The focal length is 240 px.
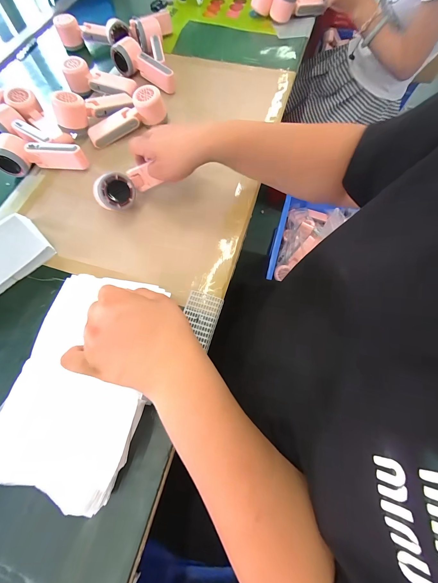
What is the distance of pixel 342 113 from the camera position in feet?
2.676

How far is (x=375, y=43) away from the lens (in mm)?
645

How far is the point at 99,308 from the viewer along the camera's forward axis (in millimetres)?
213

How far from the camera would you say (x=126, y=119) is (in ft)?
1.518

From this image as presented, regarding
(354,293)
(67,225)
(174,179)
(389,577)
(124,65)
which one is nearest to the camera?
(389,577)

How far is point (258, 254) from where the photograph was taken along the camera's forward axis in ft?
4.044

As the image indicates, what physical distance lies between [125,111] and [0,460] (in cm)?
58.0

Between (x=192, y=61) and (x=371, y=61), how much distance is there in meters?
0.553

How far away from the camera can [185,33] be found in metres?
0.599

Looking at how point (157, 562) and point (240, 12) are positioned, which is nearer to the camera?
point (157, 562)

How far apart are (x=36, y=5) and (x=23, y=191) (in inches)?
43.50

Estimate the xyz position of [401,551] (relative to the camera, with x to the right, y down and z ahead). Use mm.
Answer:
(113, 162, 161)

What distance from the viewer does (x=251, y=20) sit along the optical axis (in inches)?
25.43

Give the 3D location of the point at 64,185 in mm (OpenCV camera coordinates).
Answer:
(-299, -207, 446)

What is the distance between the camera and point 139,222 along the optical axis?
42.6 cm

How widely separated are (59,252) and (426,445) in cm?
48.8

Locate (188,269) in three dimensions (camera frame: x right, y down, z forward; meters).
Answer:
(-0.054, -0.040, 0.412)

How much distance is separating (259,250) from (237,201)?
2.727ft

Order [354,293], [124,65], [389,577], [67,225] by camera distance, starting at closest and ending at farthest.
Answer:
[389,577]
[354,293]
[67,225]
[124,65]

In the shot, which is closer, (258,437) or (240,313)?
(258,437)

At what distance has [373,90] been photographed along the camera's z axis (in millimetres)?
746

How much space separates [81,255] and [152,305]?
24.6 cm

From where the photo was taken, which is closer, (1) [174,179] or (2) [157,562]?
(1) [174,179]
